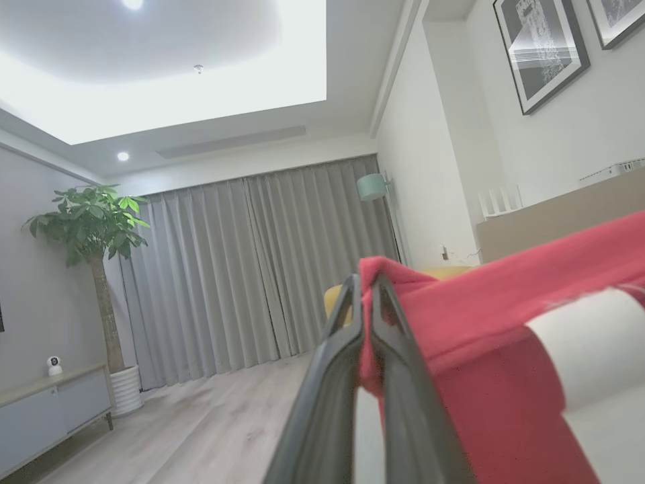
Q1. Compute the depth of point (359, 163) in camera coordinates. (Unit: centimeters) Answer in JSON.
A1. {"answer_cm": 385.9}

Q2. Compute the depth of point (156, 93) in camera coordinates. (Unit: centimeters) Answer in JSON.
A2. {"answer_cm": 275.0}

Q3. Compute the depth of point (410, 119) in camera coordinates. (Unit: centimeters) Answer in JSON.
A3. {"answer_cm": 248.2}

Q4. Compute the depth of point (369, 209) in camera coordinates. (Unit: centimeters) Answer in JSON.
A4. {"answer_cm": 378.7}

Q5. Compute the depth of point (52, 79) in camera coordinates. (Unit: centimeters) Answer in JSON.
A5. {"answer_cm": 241.9}

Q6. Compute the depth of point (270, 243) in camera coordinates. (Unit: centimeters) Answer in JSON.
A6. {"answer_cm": 377.0}

